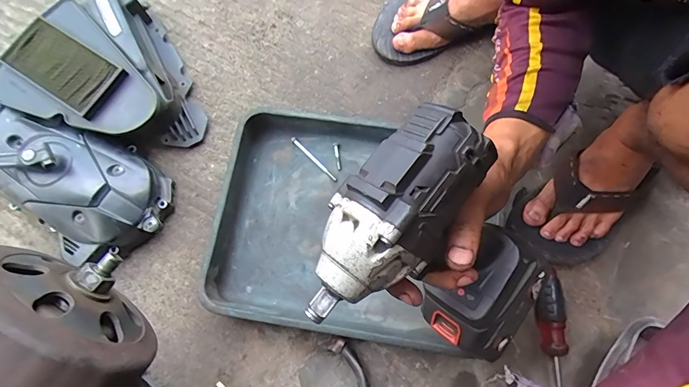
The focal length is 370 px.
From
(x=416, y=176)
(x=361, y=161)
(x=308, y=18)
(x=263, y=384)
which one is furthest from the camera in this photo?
(x=308, y=18)

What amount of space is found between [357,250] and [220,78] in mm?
471

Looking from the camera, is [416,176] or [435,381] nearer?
[416,176]

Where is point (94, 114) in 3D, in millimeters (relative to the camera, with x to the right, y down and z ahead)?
(-326, -104, 483)

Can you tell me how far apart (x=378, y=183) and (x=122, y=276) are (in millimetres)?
447

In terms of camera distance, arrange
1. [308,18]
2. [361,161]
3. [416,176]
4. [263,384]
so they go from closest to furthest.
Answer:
1. [416,176]
2. [263,384]
3. [361,161]
4. [308,18]

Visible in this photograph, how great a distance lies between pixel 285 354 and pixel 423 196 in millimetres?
358

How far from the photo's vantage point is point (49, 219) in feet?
1.530

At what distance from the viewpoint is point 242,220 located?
510 millimetres

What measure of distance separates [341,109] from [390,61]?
10.2cm

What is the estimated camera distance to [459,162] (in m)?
0.209

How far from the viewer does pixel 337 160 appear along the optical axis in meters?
0.525

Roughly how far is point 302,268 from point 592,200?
0.377 m

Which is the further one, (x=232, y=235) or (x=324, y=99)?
(x=324, y=99)

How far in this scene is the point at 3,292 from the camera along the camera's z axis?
18.5cm

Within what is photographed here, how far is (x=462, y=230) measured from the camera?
240 millimetres

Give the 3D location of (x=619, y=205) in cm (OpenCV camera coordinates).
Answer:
(34.8, 1.5, 46.8)

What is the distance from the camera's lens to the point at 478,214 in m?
0.244

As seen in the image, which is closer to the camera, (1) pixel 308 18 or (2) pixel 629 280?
(2) pixel 629 280

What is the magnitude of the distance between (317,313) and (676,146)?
0.833 ft

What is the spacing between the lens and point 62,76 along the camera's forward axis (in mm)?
479

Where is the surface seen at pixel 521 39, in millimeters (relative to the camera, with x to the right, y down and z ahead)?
(163, -142, 342)

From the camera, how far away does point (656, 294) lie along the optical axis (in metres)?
0.484
